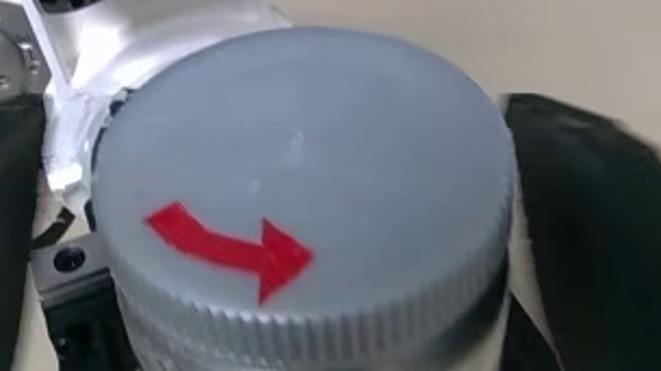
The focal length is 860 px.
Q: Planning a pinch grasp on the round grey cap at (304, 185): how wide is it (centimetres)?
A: 5.1 centimetres
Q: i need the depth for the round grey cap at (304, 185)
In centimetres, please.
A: 10.5 centimetres
